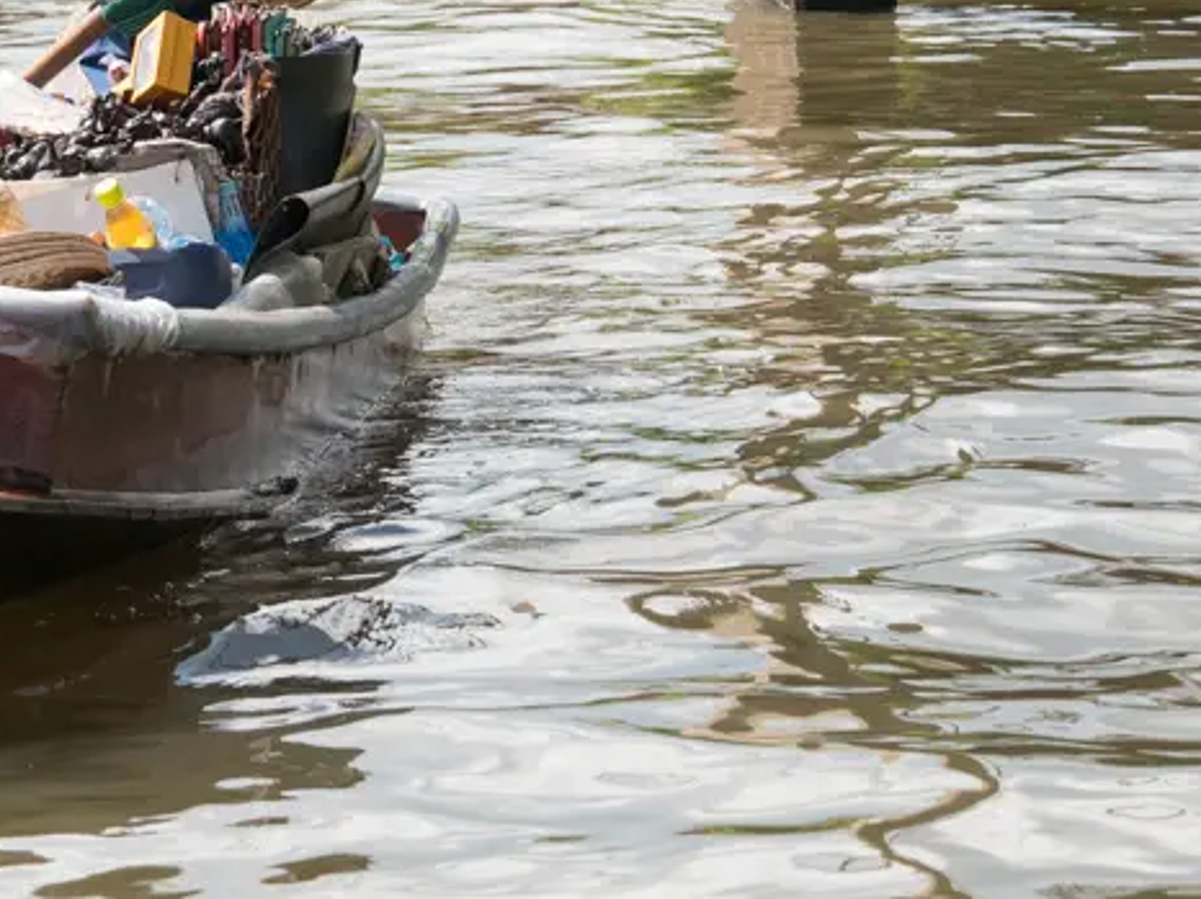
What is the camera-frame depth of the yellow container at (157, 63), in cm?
711.3
